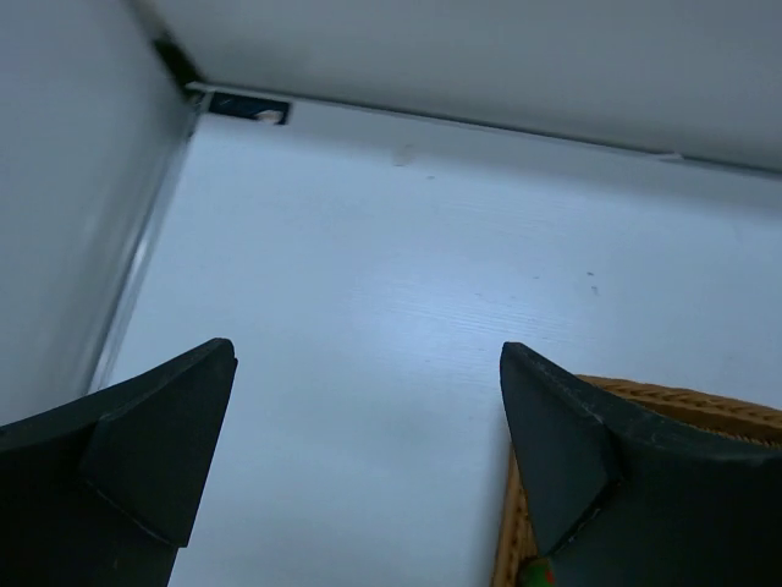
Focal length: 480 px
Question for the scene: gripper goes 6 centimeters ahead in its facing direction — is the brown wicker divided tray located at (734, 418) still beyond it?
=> yes
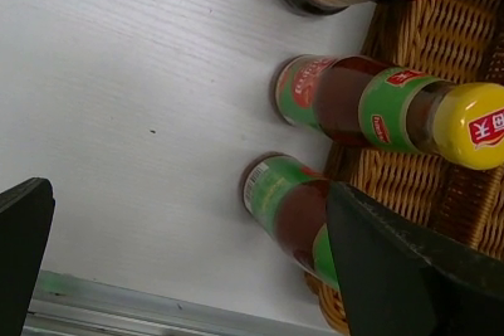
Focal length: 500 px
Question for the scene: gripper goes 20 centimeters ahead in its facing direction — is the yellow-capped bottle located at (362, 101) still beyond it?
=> no
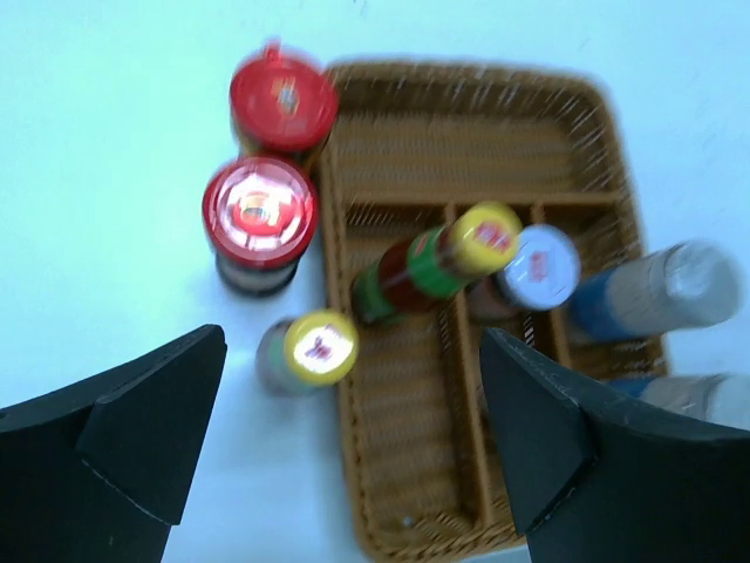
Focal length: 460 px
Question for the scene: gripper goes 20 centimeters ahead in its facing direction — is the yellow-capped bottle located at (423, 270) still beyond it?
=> no
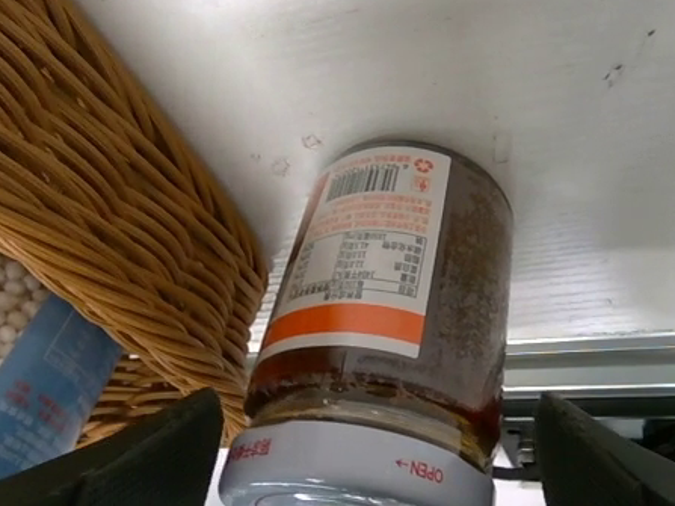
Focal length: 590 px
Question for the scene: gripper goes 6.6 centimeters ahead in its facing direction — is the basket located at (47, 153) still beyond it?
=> no
